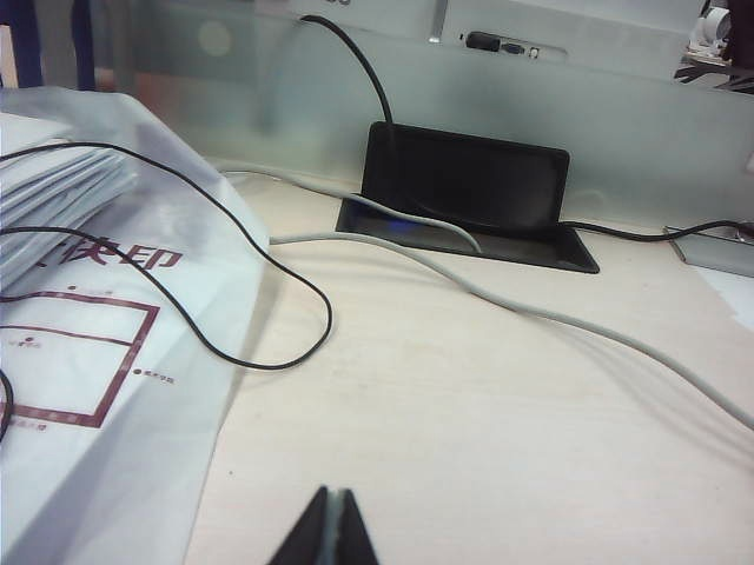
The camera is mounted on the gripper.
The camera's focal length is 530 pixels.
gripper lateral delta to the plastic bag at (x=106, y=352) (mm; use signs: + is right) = -144
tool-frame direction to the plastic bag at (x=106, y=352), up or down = down
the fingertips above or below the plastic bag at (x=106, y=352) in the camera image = below
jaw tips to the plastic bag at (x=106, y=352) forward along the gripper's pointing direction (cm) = 17.1
